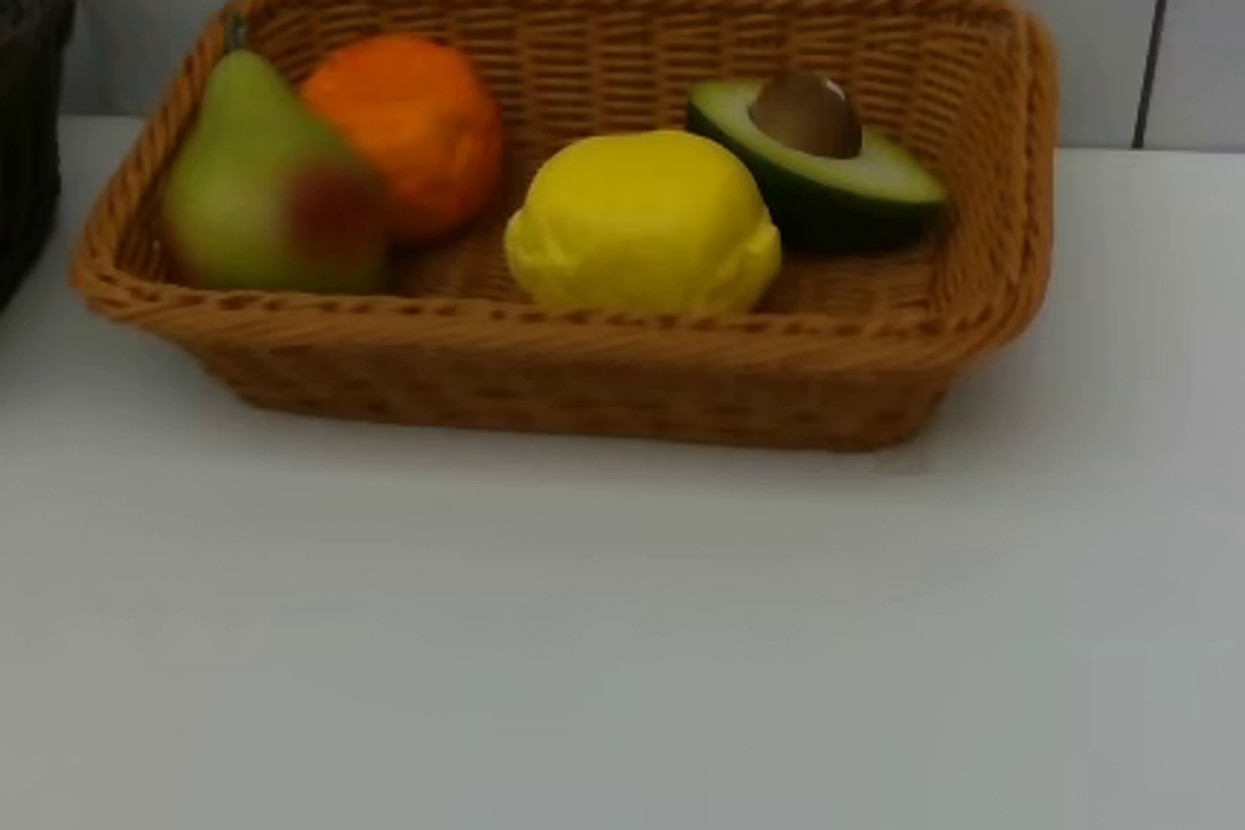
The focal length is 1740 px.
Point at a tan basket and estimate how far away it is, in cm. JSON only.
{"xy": [851, 352], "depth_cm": 48.7}
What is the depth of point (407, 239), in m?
0.59
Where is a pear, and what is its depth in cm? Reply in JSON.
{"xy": [271, 198], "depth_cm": 53.5}
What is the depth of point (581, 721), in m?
0.48
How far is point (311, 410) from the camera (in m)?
0.58
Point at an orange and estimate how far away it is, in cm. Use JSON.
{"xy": [404, 97], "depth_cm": 57.9}
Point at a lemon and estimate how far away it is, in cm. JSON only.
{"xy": [645, 222], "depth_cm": 53.0}
